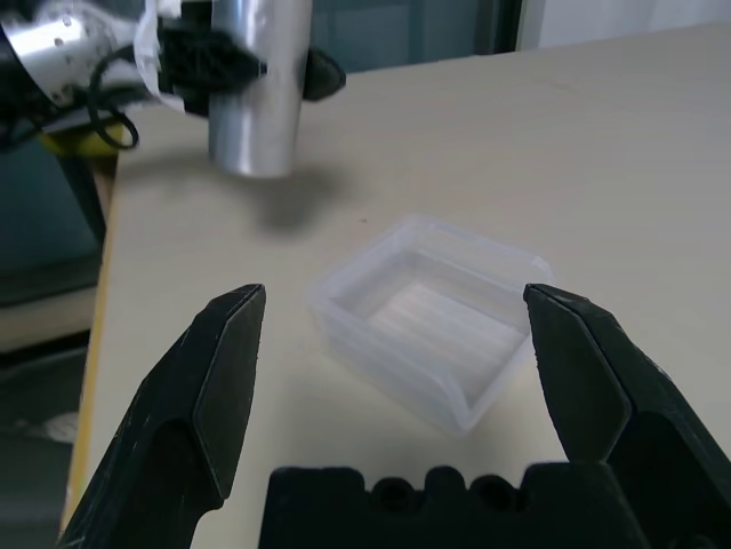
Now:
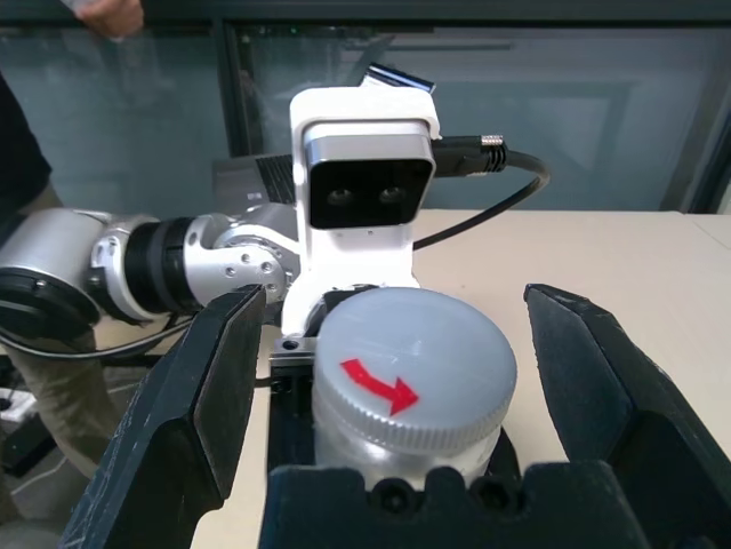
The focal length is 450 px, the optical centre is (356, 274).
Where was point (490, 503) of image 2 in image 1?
on the gripper
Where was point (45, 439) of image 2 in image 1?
out of view
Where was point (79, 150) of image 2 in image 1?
out of view
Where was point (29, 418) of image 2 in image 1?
out of view
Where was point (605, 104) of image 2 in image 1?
out of view
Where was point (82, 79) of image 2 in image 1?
out of view
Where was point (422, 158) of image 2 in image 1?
out of view
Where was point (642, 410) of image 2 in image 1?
on the gripper
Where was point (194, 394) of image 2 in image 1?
on the gripper
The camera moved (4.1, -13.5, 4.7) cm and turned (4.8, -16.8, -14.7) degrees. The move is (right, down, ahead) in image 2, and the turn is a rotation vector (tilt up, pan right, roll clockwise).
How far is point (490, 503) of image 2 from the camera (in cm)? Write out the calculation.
Same point in image 1: it moves with the camera, so can't triangulate
Depth by eye ≈ 6.1 cm
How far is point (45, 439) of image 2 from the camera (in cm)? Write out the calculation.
Same point in image 1: out of view, so can't triangulate
Depth by eye ≈ 96.6 cm
